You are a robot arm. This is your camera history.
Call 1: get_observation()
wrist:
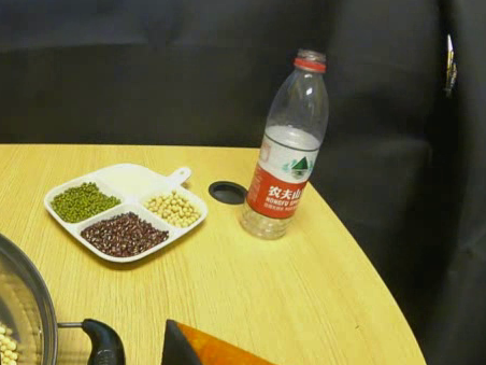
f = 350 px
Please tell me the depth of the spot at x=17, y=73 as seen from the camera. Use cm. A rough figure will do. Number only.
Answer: 44
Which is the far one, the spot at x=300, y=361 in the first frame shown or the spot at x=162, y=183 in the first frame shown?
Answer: spot at x=162, y=183 in the first frame shown
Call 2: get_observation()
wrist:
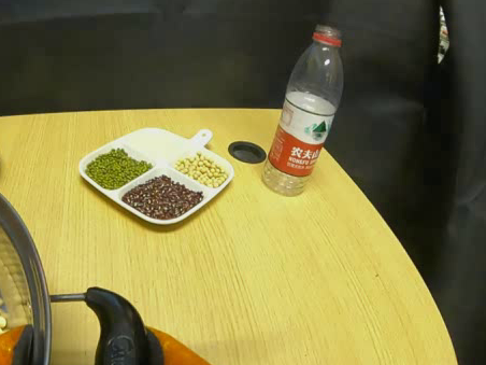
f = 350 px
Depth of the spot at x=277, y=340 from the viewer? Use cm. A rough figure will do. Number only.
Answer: 27
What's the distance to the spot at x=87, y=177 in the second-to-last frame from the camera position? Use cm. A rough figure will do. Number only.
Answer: 41
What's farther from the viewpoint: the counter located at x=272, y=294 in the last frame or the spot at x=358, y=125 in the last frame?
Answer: spot at x=358, y=125 in the last frame
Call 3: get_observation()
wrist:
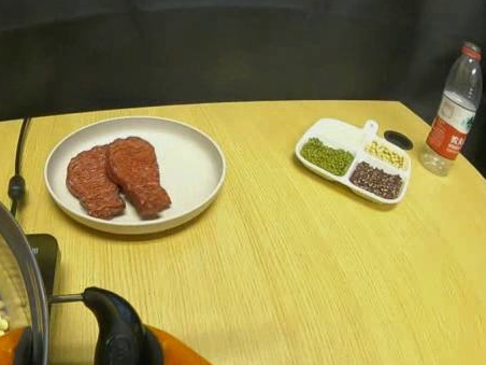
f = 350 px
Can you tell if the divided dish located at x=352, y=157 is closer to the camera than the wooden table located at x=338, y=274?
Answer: no
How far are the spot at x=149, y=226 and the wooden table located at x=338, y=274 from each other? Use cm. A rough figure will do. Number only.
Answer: 20
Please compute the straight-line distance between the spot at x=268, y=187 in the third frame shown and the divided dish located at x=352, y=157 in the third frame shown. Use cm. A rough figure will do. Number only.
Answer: 15
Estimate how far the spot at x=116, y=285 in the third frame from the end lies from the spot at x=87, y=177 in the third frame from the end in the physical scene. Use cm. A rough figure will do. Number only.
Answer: 19
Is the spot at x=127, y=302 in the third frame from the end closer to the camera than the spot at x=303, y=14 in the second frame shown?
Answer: yes
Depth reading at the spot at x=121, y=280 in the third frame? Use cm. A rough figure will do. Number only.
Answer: 28
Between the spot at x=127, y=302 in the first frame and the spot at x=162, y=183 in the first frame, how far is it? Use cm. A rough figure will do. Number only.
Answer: 20
